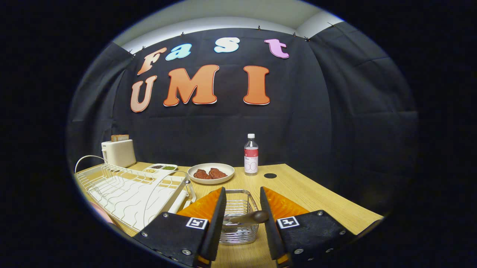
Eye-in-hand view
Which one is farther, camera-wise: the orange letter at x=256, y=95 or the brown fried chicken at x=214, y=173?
the orange letter
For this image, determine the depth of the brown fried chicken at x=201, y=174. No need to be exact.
about 465mm
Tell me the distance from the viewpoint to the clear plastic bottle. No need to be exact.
about 491mm
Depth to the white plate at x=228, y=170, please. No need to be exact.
about 522mm
